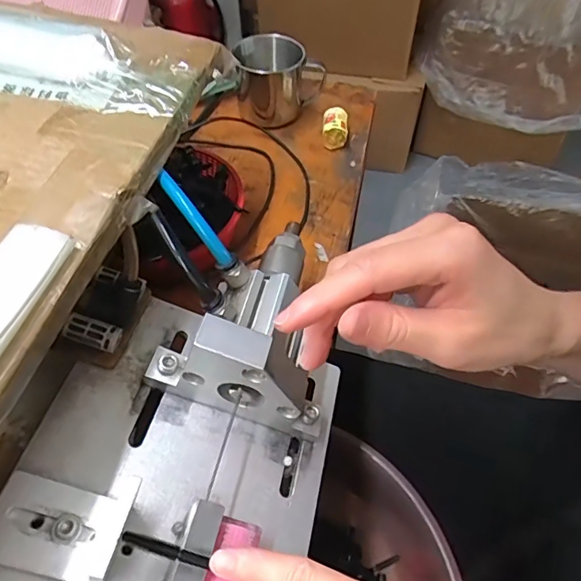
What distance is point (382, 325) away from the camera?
0.615 ft

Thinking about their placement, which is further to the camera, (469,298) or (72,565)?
(72,565)

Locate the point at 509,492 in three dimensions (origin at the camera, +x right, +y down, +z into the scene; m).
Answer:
(0.199, 0.183, 0.438)

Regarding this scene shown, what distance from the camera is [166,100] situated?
29.4cm

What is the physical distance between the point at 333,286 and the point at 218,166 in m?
0.26

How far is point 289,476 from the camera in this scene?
0.30m

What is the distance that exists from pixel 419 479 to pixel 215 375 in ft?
0.96

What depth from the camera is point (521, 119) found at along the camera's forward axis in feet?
4.24

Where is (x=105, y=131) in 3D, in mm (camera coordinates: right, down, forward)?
(-105, -91, 275)

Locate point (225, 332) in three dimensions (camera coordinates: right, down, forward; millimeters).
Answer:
(-33, 21, 245)

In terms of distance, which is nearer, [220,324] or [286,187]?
[220,324]

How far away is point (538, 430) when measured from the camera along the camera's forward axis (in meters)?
0.44

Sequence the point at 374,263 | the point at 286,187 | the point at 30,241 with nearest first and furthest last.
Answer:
the point at 374,263 → the point at 30,241 → the point at 286,187

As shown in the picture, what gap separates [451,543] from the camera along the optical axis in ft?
1.43

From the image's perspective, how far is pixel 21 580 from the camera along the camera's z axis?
0.725 feet

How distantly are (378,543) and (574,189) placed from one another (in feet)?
2.36

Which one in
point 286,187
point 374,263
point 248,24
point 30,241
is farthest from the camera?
point 248,24

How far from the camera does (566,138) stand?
1314 millimetres

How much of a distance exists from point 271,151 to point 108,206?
282mm

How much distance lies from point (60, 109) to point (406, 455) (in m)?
0.41

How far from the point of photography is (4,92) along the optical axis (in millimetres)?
288

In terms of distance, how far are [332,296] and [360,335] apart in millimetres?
18

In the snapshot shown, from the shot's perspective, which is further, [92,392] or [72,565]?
[92,392]
